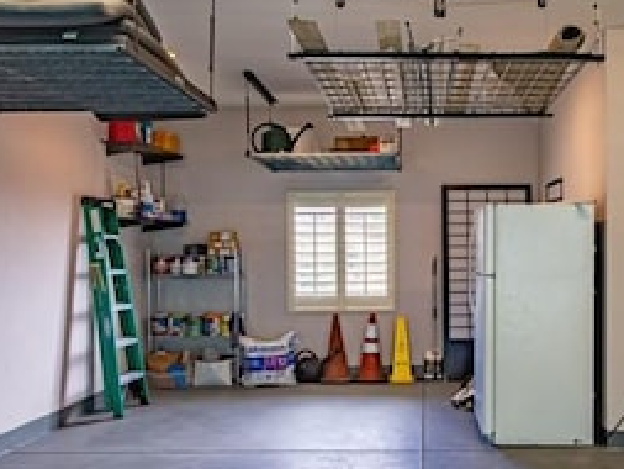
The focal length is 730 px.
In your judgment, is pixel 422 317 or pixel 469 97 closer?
pixel 469 97

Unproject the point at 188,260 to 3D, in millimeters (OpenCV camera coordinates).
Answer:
(-1238, 283, 7892)

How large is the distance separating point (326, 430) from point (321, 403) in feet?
3.52

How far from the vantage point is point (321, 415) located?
608cm

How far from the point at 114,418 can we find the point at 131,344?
0.82m

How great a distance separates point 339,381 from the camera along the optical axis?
770 centimetres

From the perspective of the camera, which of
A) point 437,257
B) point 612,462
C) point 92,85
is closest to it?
point 92,85

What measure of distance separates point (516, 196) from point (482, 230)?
275 centimetres

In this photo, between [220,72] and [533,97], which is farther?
[220,72]

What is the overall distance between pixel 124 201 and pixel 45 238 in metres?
1.22

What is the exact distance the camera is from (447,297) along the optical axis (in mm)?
7781

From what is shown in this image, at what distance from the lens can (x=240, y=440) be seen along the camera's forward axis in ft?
17.4

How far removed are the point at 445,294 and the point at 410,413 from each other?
2025 mm

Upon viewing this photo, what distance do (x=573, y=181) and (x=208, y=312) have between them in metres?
4.12

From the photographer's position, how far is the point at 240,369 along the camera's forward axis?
7698 millimetres

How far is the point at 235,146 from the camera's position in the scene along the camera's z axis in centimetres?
811

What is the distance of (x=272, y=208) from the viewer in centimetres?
809

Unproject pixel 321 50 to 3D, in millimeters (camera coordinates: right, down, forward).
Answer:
(71, -932, 3784)

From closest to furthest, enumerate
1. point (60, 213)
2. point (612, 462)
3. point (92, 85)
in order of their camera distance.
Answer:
point (92, 85)
point (612, 462)
point (60, 213)

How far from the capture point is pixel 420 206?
7857 millimetres

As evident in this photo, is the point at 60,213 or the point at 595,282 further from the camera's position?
the point at 60,213

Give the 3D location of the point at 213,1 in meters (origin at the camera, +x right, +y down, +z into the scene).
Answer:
(-0.55, -1.37, 4.48)

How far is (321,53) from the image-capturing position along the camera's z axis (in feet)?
12.3
